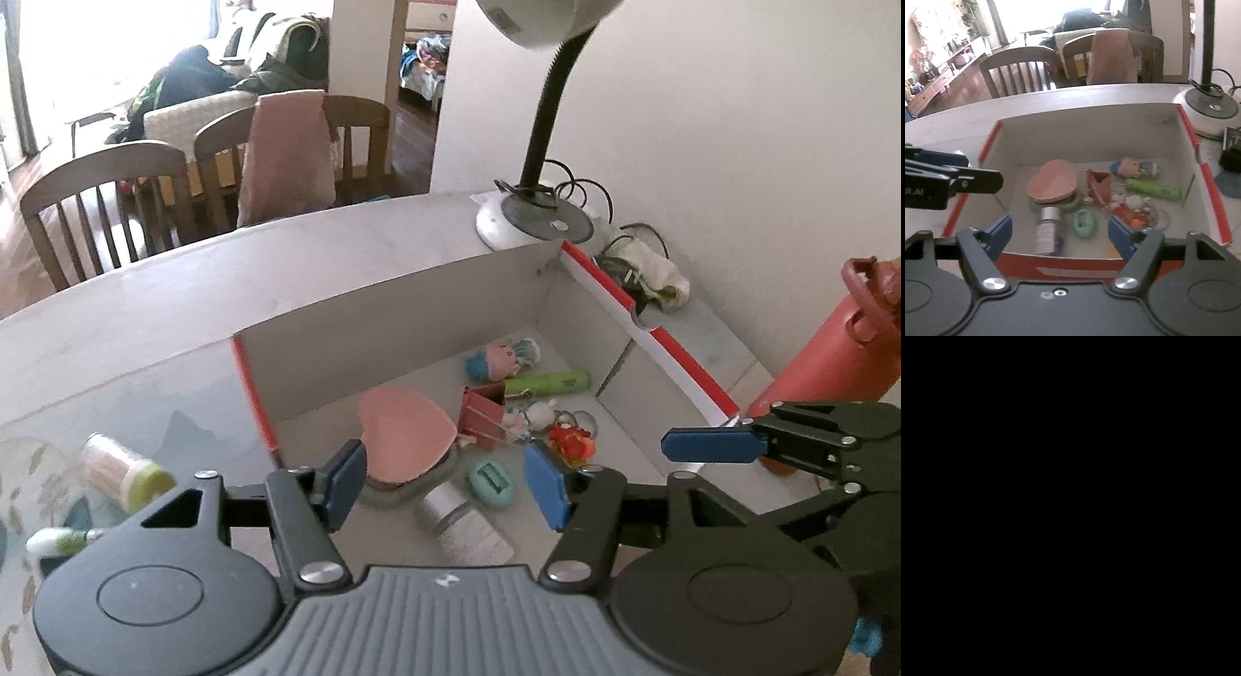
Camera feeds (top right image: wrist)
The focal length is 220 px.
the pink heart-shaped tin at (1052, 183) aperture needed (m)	0.07
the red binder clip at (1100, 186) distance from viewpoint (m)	0.28
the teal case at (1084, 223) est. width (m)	0.03
